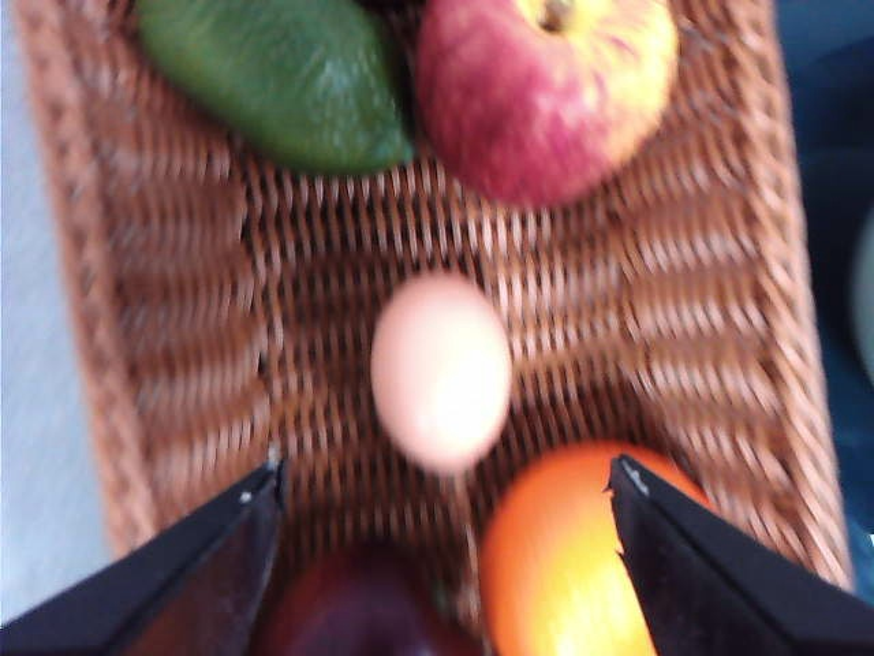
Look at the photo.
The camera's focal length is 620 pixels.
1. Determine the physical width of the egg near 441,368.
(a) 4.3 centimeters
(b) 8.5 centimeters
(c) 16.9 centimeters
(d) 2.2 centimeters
(a)
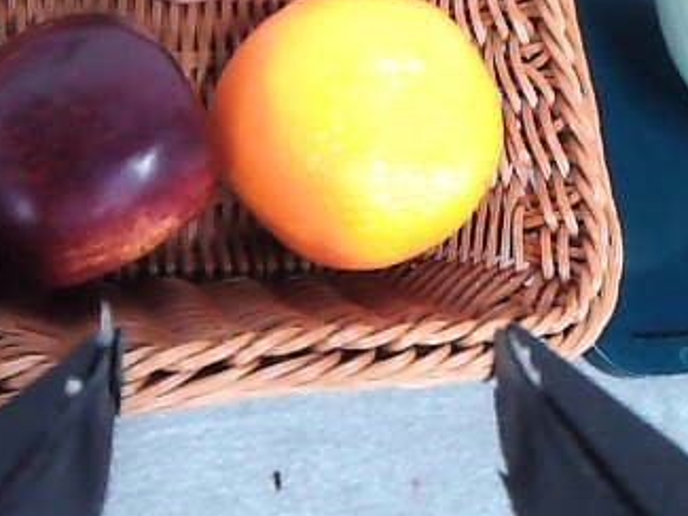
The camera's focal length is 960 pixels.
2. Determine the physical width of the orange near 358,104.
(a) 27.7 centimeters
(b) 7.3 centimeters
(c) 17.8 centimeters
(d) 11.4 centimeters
(b)
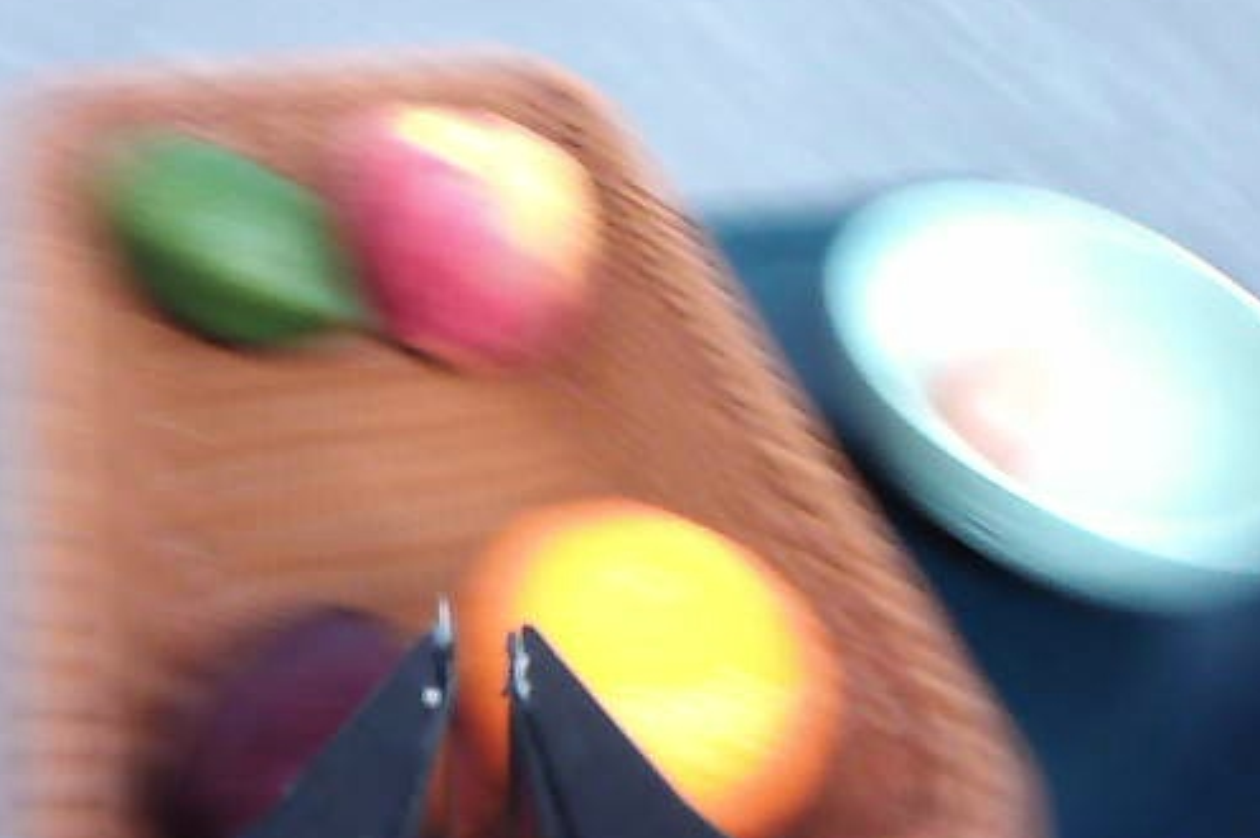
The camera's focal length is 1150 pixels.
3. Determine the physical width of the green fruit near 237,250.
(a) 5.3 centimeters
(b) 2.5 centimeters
(a)
